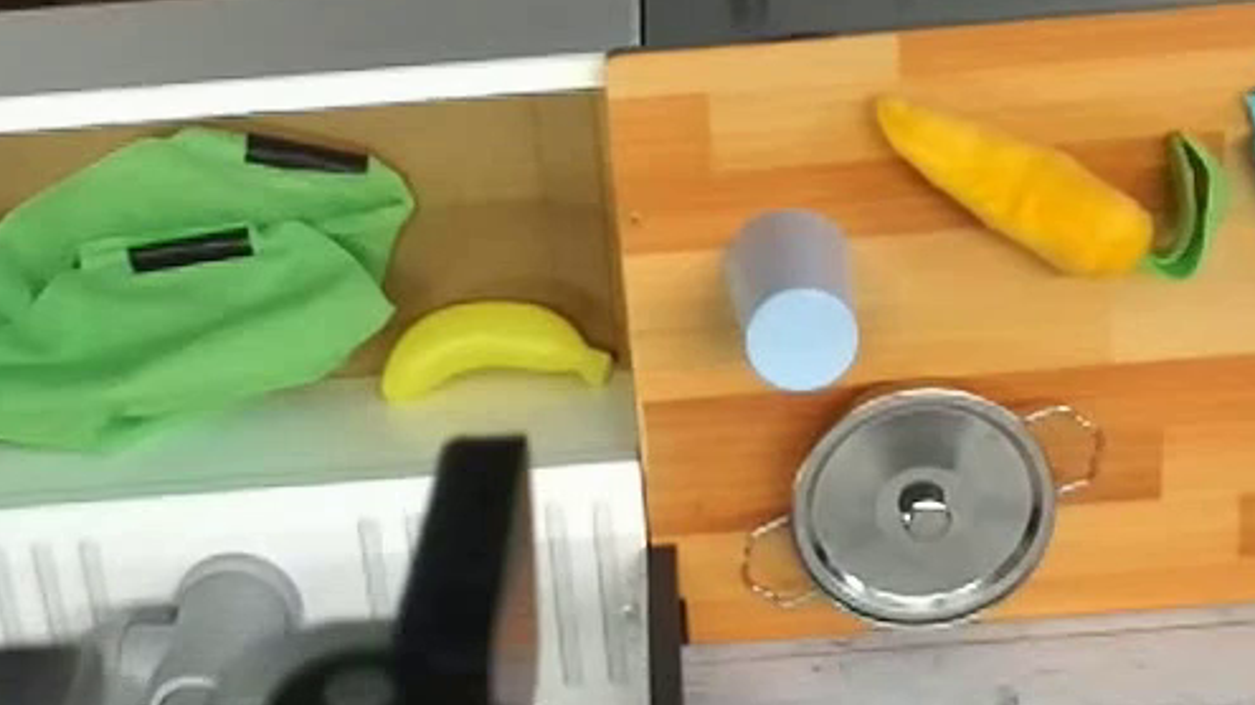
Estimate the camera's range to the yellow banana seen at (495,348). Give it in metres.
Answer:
roughly 0.805 m
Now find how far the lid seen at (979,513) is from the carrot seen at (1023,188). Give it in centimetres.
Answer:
roughly 13.1 cm
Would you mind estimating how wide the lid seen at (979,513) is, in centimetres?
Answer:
roughly 9.4 cm
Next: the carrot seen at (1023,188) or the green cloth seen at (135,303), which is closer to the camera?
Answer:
the carrot
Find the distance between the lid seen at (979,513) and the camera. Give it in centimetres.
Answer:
roughly 70.9 cm
